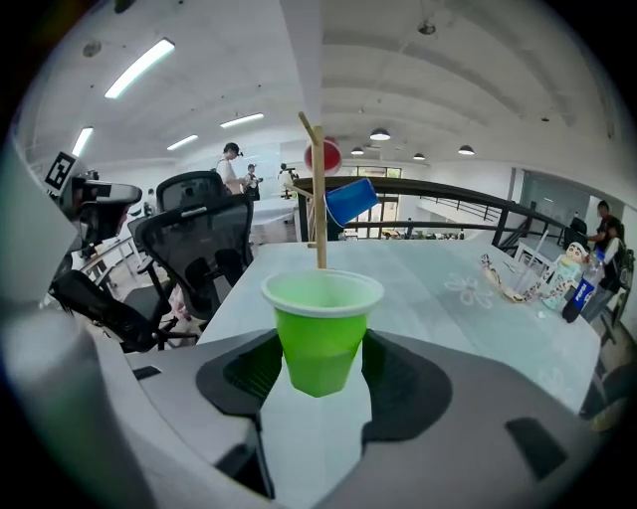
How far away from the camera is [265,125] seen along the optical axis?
137.39 inches

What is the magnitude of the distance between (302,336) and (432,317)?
323mm

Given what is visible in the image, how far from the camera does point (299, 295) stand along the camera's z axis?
11.2cm

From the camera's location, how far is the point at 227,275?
2.337ft

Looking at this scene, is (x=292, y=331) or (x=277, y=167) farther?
(x=277, y=167)

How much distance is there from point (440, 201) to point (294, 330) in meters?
7.582

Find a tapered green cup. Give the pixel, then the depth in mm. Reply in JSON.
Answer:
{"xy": [320, 327], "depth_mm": 78}

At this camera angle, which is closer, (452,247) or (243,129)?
(452,247)

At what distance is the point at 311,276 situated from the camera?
0.113 m

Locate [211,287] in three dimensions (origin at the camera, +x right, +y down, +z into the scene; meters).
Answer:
(-0.574, 0.170, 0.659)

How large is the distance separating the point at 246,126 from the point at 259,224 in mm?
4318

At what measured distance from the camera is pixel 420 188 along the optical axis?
2.207 ft

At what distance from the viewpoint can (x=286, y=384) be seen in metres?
0.183

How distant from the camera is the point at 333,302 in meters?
0.114

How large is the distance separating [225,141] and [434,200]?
8300 mm

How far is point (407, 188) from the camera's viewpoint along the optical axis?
2.218ft

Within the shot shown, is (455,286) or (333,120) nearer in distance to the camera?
(455,286)

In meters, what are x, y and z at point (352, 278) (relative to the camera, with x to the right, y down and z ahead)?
(0.023, 0.018, 0.111)
